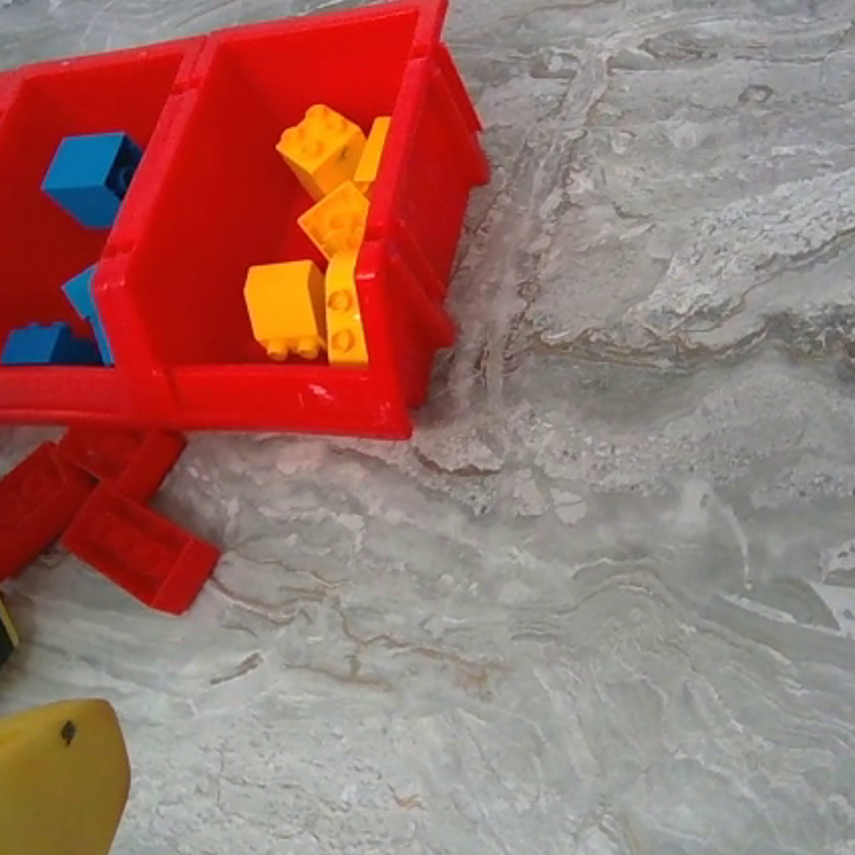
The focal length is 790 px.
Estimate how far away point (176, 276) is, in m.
0.332
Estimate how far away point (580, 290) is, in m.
0.338
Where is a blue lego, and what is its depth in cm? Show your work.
Location: (91, 172)
Opposite edges: (73, 214), (107, 133)
Size in the image = √((107 − 73)² + (214 − 133)²) = 88 px
Real size ≈ 4.4 cm
Depth = focal length × real size / size in the image = 790 × 4.4 / 88 = 39.5 cm
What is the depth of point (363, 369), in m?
0.294
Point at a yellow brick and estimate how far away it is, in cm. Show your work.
Location: (320, 147)
Opposite edges: (295, 175), (352, 123)
Size in the image = √((352 − 295)² + (175 − 123)²) = 77 px
Real size ≈ 3.6 cm
Depth = focal length × real size / size in the image = 790 × 3.6 / 77 = 36.9 cm
